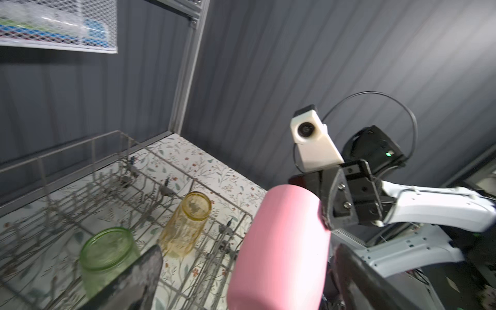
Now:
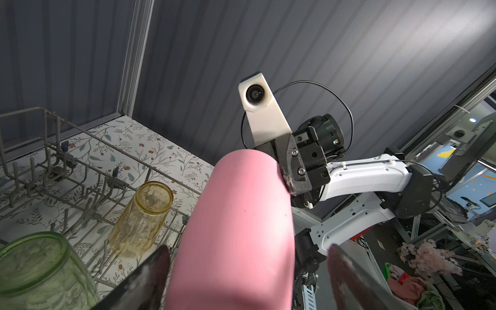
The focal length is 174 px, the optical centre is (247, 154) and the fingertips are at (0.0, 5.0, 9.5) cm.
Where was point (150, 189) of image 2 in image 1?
[193, 198]
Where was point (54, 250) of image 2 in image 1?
[123, 242]
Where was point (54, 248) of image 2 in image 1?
[123, 241]
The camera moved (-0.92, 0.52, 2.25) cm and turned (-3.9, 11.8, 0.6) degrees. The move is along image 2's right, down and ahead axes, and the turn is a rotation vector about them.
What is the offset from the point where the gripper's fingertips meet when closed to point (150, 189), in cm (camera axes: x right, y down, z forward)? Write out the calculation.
Same point in image 1: (193, 198)
Lens distortion: small
Without the rotation = (193, 198) rotated by (3.9, -11.8, -0.6) degrees = (152, 190)
Parallax in x = 152 − 150 = 2 px, too small to triangulate
Estimated depth ≈ 30.3 cm
Right of the camera ≈ -16.9 cm
Down from the camera ≈ 5.7 cm
Offset = (right, down, depth) − fingertips = (-16.9, 5.7, 30.3) − (0.0, 5.0, 9.5) = (-16.9, 0.7, 20.8) cm
Between the fingers? no
